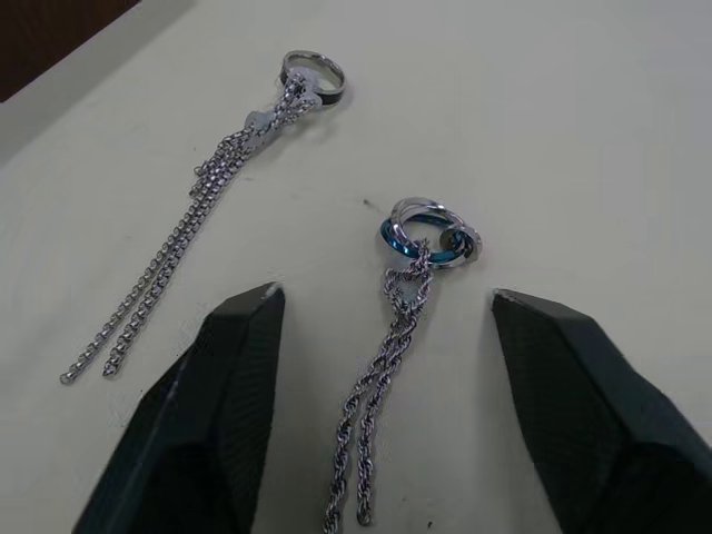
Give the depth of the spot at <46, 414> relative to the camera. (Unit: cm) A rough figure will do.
8 centimetres
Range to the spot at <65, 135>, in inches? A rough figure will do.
5 inches
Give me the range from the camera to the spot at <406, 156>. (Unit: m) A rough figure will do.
0.12 metres
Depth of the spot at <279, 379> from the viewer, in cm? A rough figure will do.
9 centimetres
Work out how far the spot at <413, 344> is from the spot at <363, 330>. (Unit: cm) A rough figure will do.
1 centimetre
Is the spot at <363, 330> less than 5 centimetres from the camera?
nope
